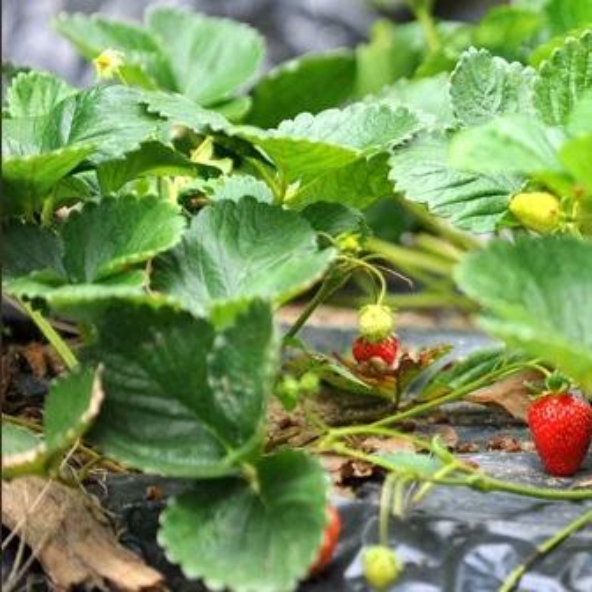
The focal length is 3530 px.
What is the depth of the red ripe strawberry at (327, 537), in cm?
139.8
